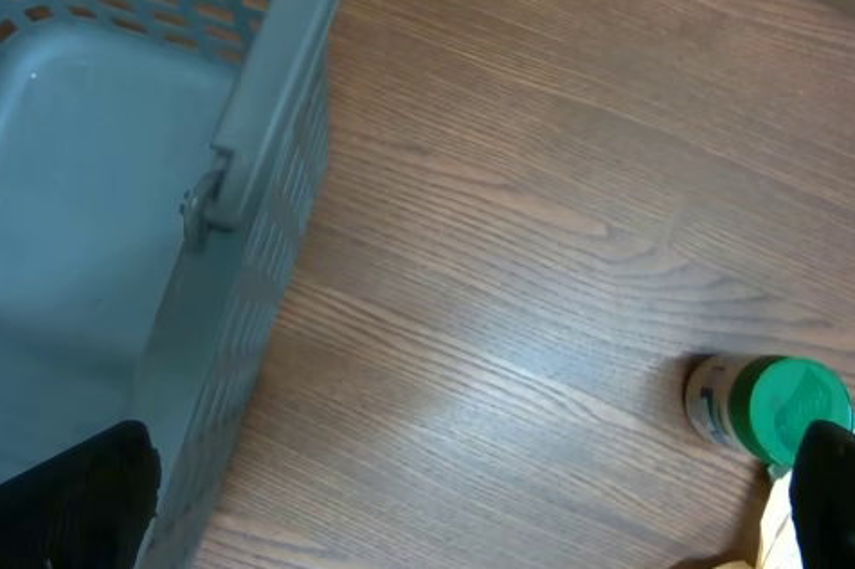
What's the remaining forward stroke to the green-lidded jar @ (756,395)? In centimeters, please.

About 15.8 centimeters.

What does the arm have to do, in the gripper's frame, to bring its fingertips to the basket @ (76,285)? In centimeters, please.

Left 25.2 centimeters, down 12.4 centimeters, forward 27.4 centimeters.

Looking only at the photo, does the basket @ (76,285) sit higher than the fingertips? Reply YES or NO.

YES.

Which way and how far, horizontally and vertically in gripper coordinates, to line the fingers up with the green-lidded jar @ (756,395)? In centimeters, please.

Right 15.6 centimeters, down 12.0 centimeters.

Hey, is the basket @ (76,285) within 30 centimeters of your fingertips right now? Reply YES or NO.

NO.

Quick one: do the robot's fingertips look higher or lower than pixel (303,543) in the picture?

Higher.

